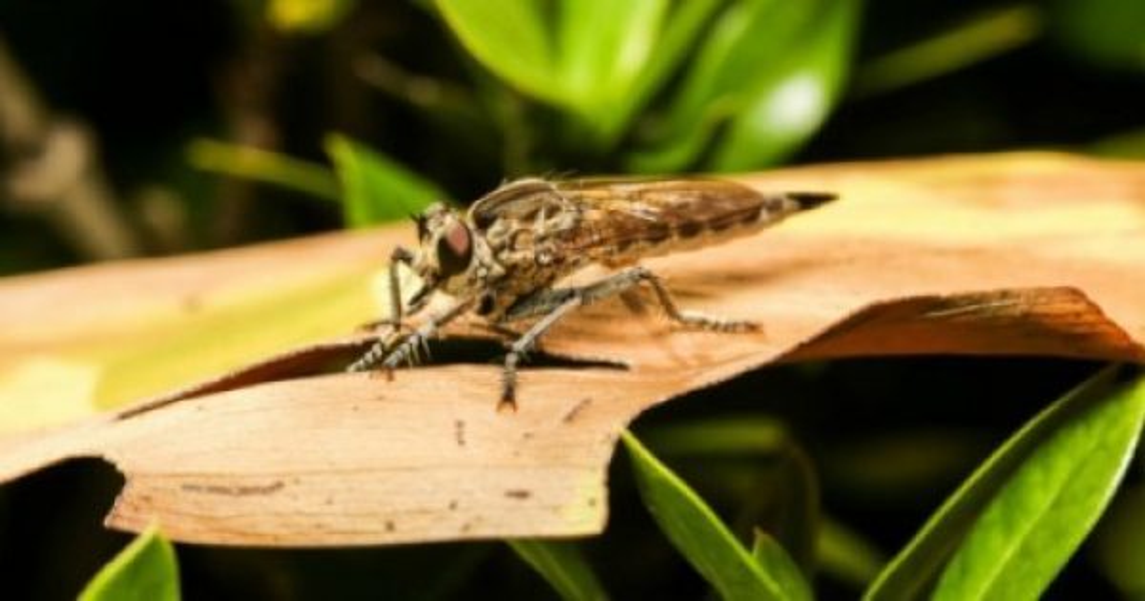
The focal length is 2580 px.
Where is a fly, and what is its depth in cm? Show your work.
Location: (562, 243)
Opposite edges: (348, 369), (829, 193)
Apparent size = sqrt((829 - 348)**2 + (369 - 193)**2) = 512 px
Actual size ~ 2.4 cm
Depth = focal length * actual size / apparent size = 2580 * 2.4 / 512 = 12.1 cm
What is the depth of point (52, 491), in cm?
15.4
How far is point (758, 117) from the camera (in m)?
0.140
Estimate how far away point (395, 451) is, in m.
0.100
